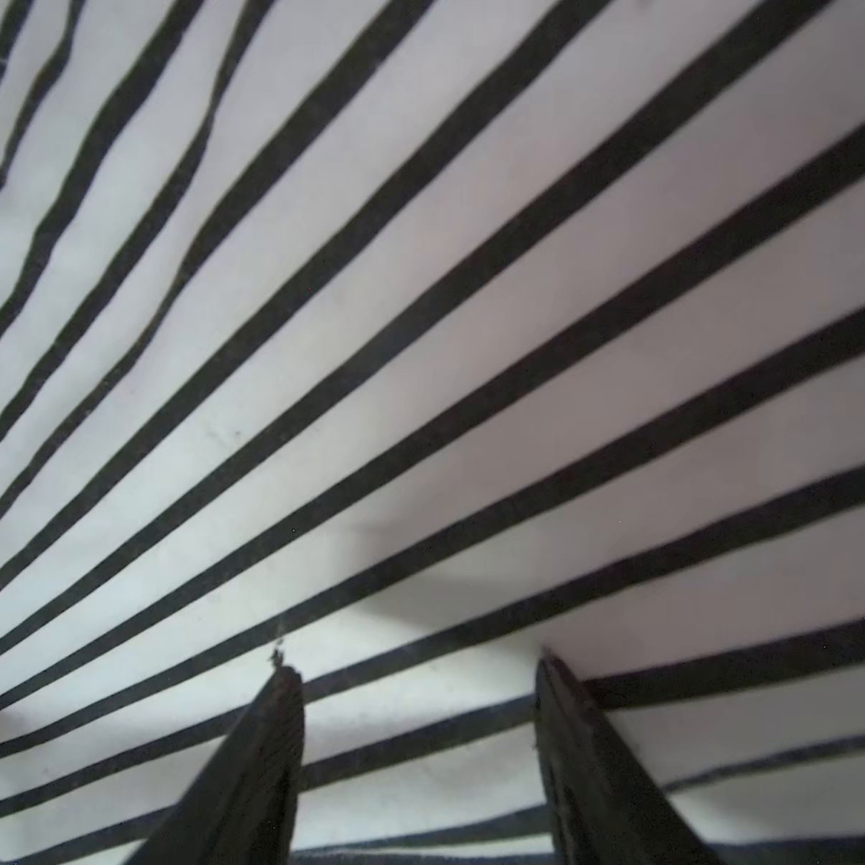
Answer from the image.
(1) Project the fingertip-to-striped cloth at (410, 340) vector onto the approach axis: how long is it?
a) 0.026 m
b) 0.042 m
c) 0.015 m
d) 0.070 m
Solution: a
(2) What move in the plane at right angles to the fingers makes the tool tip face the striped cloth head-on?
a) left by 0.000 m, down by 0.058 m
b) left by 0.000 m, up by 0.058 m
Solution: b
